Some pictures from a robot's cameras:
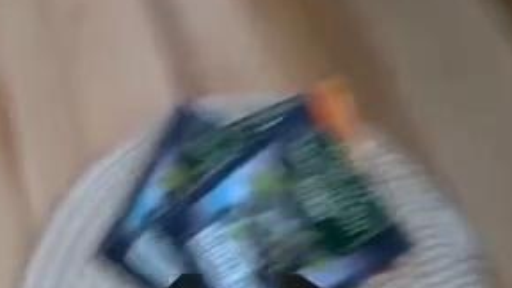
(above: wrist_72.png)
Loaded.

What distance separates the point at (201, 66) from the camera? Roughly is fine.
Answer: 269mm.
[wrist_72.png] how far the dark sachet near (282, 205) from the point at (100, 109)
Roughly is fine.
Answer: 117mm.
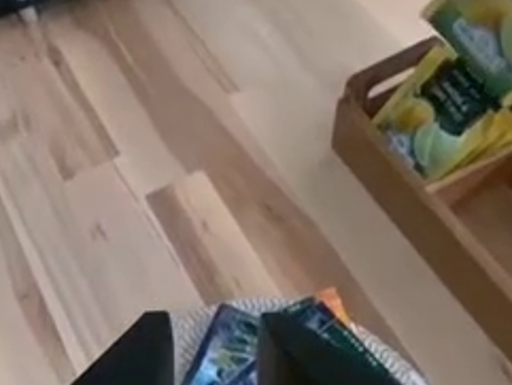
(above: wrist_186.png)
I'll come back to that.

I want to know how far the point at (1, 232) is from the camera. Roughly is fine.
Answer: 447mm.
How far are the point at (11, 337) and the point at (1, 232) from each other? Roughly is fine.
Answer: 77mm.
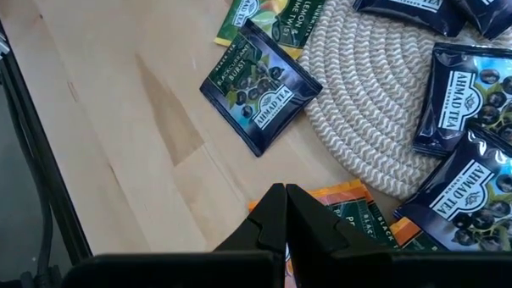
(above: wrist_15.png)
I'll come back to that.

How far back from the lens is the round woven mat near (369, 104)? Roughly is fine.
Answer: 169mm.
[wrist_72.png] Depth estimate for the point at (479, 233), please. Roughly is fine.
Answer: 208mm.
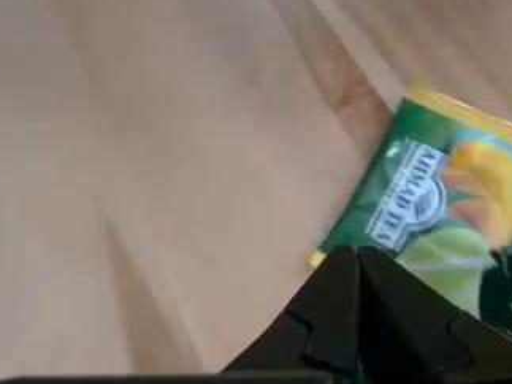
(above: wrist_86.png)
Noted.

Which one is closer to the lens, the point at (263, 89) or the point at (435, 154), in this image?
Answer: The point at (435, 154).
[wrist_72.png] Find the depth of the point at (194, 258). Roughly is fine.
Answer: 218mm.
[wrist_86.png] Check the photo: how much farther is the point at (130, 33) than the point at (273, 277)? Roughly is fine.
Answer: 39mm.
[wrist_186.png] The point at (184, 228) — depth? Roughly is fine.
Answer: 449mm.
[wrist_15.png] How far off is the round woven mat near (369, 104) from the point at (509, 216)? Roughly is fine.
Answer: 89mm.
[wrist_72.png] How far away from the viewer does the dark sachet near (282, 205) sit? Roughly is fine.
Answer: 209mm.
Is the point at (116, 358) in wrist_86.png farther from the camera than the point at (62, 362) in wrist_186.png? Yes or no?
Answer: No.
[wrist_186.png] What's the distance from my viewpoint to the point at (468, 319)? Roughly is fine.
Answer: 418mm.
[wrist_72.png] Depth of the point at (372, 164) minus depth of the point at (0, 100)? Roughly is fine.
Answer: -82mm.
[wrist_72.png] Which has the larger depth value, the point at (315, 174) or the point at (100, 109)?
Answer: The point at (100, 109).
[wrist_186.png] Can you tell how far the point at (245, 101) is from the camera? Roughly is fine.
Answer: 507mm.
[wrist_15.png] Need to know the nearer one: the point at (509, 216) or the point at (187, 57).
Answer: The point at (509, 216).
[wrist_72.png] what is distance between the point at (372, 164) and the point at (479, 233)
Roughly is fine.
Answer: 44mm.
